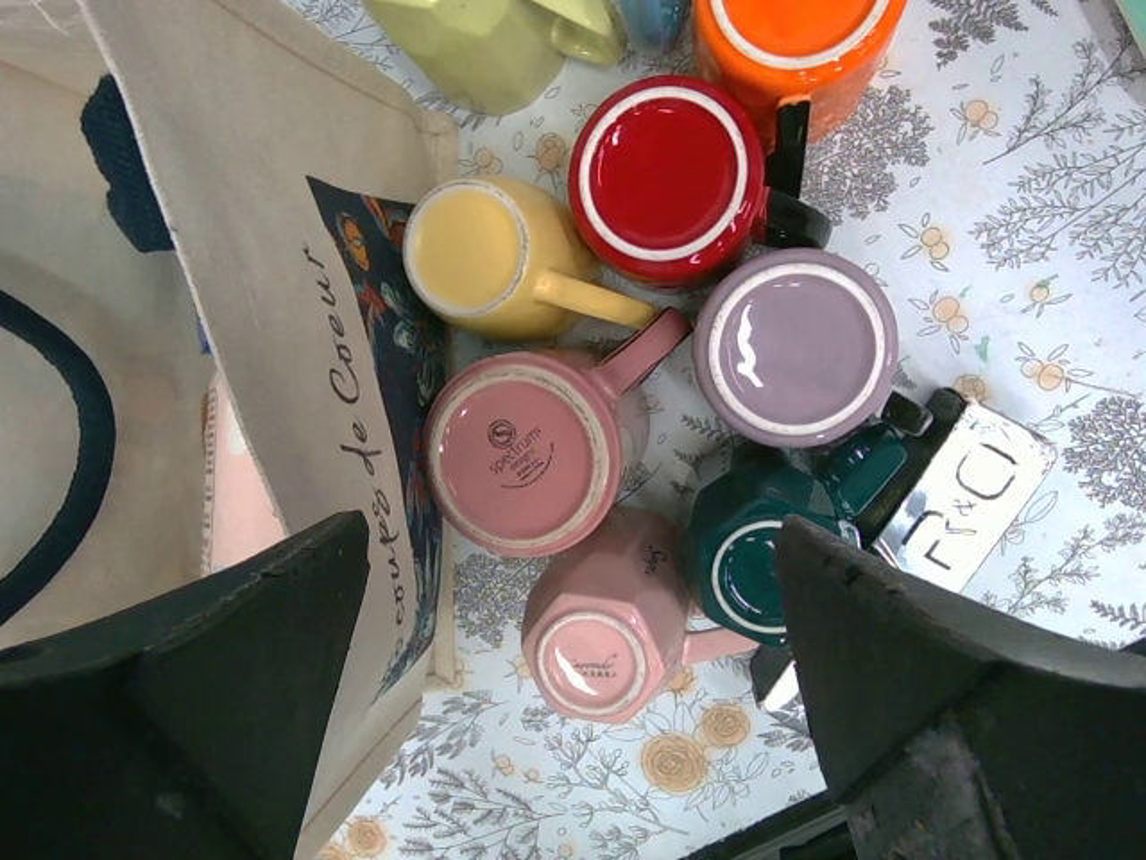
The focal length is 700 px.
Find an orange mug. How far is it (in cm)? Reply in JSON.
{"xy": [778, 54], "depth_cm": 27.2}
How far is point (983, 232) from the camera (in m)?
0.34
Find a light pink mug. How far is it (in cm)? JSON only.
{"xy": [534, 434], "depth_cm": 28.5}
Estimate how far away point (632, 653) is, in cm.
29.2
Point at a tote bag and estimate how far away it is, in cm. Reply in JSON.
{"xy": [289, 156], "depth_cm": 23.7}
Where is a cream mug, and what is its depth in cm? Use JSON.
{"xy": [498, 264], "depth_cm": 28.9}
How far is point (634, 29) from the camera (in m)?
0.30
